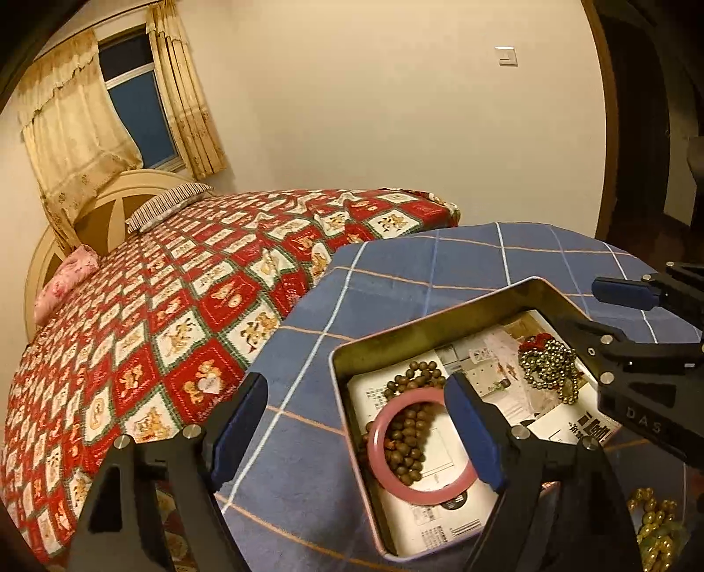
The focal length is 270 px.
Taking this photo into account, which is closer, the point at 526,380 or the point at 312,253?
the point at 526,380

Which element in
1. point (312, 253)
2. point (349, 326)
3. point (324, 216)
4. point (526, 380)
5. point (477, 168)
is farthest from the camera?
point (477, 168)

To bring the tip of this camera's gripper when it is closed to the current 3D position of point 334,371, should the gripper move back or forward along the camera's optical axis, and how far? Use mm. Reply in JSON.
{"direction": "forward", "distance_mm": 50}

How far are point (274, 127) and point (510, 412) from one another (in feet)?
7.861

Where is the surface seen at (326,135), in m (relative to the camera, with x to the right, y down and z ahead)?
(-0.196, -1.152, 1.602)

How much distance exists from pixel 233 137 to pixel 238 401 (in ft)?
8.068

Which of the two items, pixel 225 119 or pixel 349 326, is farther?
pixel 225 119

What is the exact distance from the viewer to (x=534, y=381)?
175 mm

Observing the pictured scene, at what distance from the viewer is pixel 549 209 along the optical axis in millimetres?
1005

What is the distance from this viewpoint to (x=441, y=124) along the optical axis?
1.103 metres

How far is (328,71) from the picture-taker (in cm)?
123.1

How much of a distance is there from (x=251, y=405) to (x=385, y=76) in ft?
5.294

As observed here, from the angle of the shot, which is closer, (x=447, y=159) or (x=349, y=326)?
(x=349, y=326)

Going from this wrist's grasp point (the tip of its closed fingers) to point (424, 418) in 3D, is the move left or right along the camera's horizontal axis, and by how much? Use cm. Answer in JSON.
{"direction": "right", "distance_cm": 4.6}

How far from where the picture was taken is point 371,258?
327 mm

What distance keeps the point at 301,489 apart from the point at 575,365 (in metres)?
0.235

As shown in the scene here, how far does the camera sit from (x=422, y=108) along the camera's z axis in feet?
3.608

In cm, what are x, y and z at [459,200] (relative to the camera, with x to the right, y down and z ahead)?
(57.3, -56.3, 133.7)

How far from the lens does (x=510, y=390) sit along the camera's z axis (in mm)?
180

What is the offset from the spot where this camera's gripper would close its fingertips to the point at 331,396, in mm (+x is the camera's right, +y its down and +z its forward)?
(-19, 41, 80)

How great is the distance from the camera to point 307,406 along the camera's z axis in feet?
0.676

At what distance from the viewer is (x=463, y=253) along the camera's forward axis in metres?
0.322

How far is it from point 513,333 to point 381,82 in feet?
5.014

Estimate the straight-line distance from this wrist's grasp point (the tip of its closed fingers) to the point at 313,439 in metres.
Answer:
0.090

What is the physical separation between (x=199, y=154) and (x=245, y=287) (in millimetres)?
1940

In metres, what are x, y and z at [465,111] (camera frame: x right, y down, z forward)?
(0.527, -0.914, 0.973)

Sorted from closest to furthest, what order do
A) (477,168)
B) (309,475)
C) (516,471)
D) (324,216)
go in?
(516,471)
(309,475)
(324,216)
(477,168)
